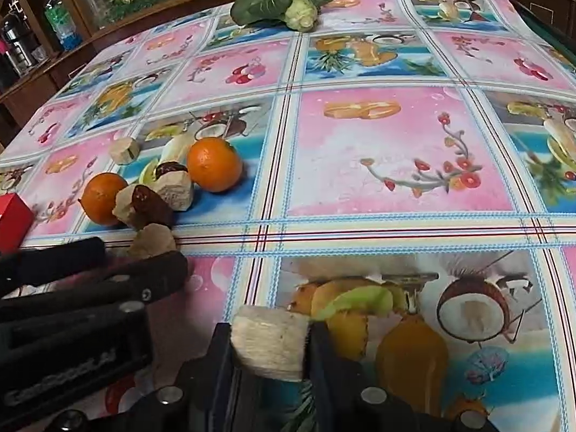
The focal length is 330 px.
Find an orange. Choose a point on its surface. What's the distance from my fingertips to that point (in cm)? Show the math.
Where the fingertips would meet: pixel (271, 342), depth ≈ 12.9 cm
Orange: pixel (213, 163), depth ≈ 17.1 cm
Forward = object depth − fingertip depth = 17.1 − 12.9 = 4.2 cm
Right of the fingertips ≈ -3.0 cm
Down from the fingertips ≈ -8.2 cm
Distance = √(forward² + right² + down²) = √(4.2² + (-3.0)² + (-8.2)²) = 9.7 cm
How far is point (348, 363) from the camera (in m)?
0.093
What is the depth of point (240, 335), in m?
0.109
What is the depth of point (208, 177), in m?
0.174
